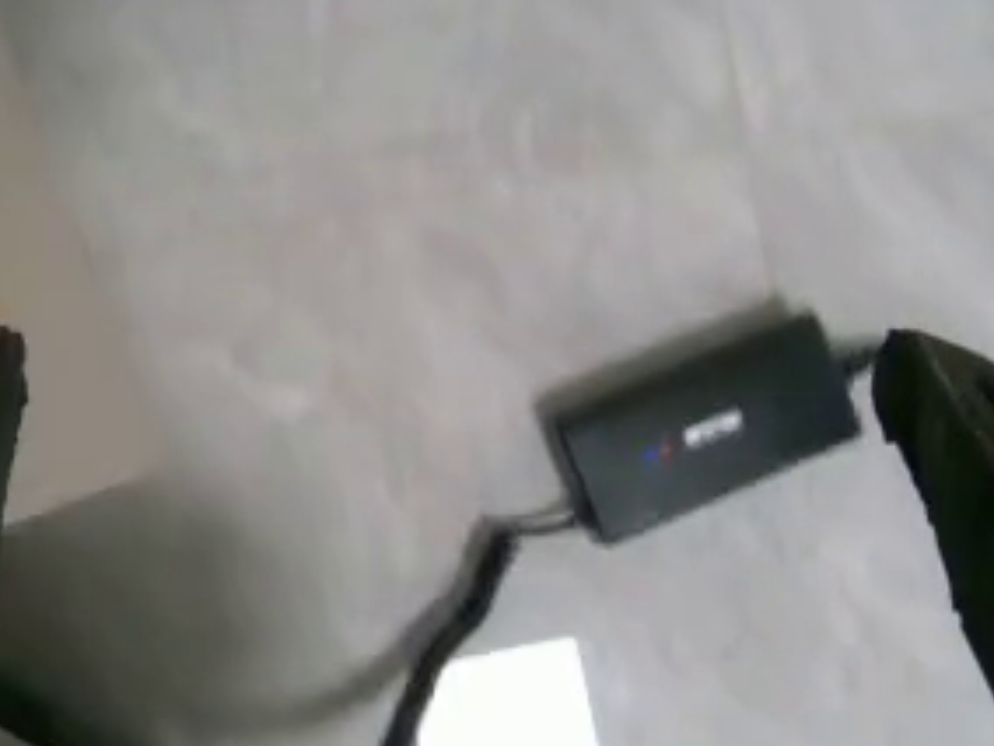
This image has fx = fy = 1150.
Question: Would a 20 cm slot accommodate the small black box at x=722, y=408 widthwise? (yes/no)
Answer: yes

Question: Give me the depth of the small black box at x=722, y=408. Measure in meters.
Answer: 0.774 m.

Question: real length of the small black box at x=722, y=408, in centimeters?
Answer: around 20.4 cm

